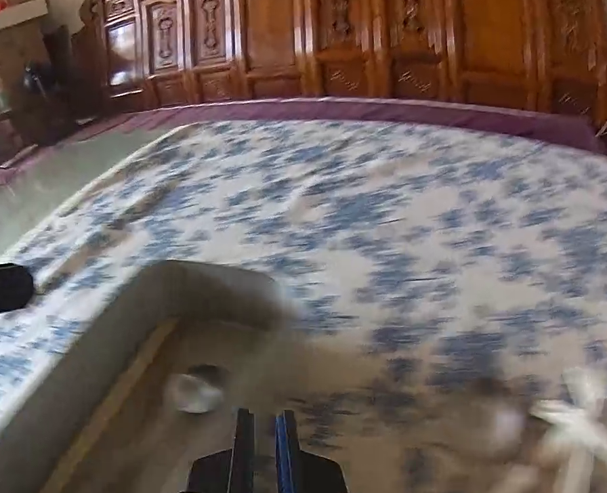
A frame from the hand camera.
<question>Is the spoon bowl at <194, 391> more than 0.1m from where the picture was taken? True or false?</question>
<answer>true</answer>
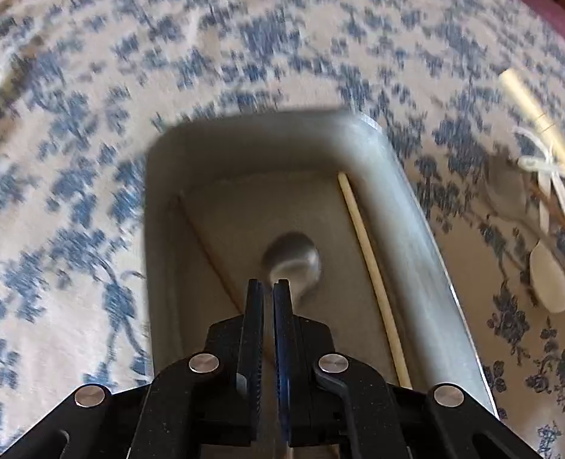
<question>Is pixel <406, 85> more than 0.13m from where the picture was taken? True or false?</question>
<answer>true</answer>
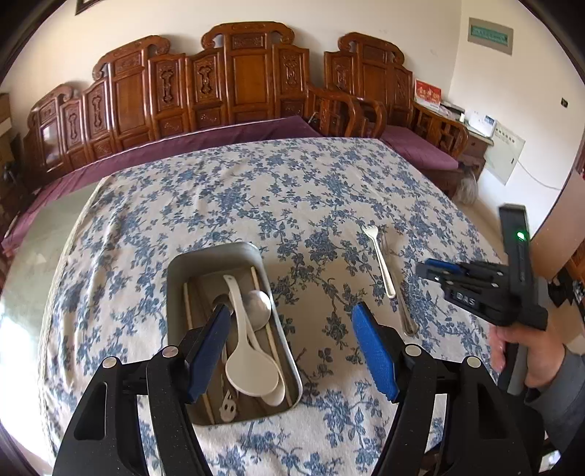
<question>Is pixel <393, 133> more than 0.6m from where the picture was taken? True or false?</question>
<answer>true</answer>
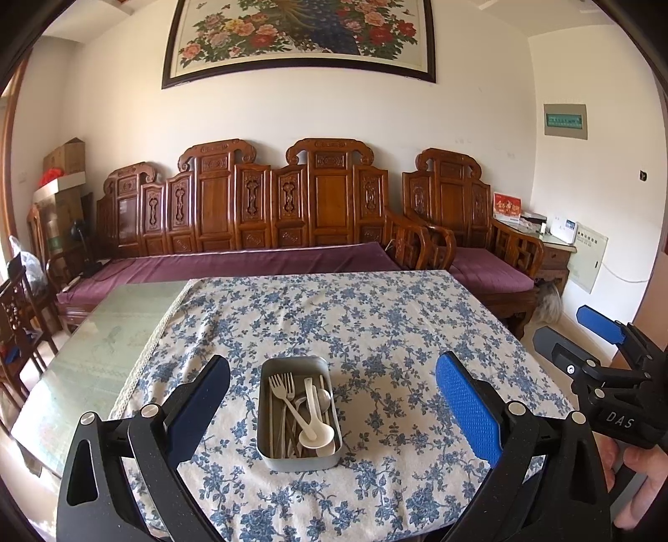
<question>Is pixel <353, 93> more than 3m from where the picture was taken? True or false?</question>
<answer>false</answer>
